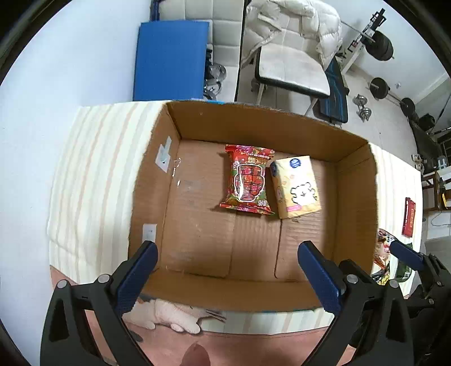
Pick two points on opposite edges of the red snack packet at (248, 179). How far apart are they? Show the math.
Real size ≈ 10.3 cm
Edges: (246, 211), (252, 146)
Size in pixels = √((252 − 246)² + (211 − 146)²) = 65 px
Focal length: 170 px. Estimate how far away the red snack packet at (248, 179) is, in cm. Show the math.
Depth = focal length × real size / size in pixels = 170 × 10.3 / 65 = 26.9 cm
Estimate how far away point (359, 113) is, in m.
1.120
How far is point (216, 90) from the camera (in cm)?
64.2
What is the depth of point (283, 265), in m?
0.262
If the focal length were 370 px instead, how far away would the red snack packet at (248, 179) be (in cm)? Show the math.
Depth = focal length × real size / size in pixels = 370 × 10.3 / 65 = 58.6 cm
